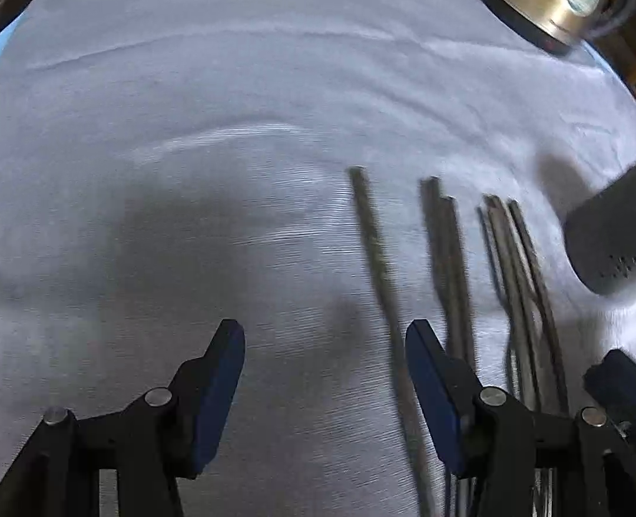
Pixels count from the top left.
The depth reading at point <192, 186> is 17.0 cm.
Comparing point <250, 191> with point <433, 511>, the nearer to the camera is point <433, 511>.
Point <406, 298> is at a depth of 16.9 cm.
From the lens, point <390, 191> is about 19.2 cm away.
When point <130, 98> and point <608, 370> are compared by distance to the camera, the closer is point <608, 370>.
